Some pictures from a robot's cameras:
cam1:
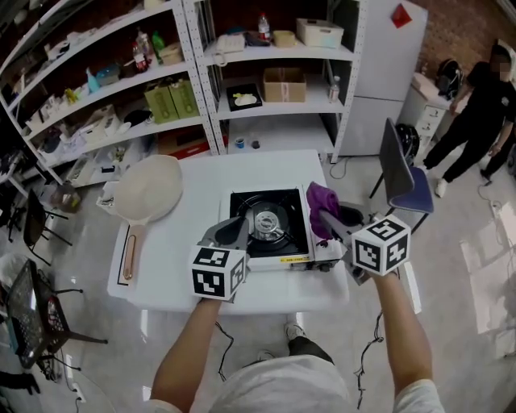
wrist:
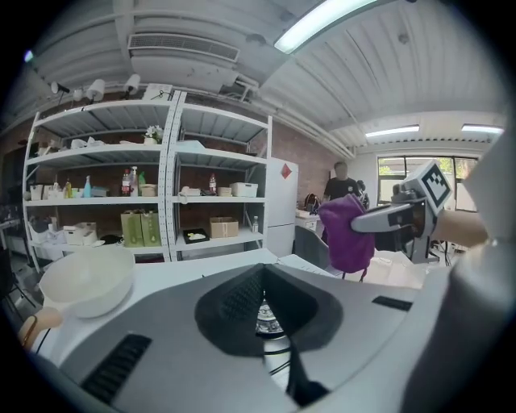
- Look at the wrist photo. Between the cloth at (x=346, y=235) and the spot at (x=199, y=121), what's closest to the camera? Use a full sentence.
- Looking at the cloth at (x=346, y=235) and the spot at (x=199, y=121), the camera sits closer to the cloth at (x=346, y=235).
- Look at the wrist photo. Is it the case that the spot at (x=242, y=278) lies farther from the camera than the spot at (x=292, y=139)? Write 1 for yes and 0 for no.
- 0
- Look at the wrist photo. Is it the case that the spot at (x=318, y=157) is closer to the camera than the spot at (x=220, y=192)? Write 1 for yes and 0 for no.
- 0
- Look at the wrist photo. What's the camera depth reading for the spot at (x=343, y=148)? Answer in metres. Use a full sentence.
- The spot at (x=343, y=148) appears at a camera distance of 2.96 metres.
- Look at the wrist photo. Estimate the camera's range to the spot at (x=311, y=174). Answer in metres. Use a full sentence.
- From where the picture was taken, the spot at (x=311, y=174) is about 2.81 metres away.
